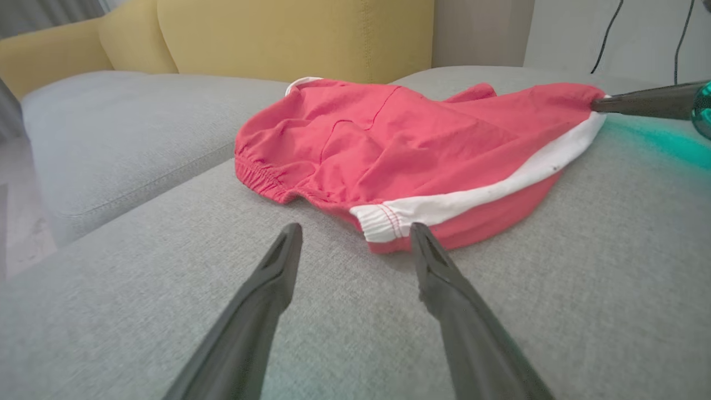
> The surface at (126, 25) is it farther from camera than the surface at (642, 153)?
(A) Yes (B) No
A
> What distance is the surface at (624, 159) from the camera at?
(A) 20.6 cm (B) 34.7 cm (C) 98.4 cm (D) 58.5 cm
A
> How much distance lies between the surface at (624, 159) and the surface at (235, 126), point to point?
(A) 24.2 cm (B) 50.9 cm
B
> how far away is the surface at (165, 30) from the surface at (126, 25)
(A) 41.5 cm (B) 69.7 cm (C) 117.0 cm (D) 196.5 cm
A
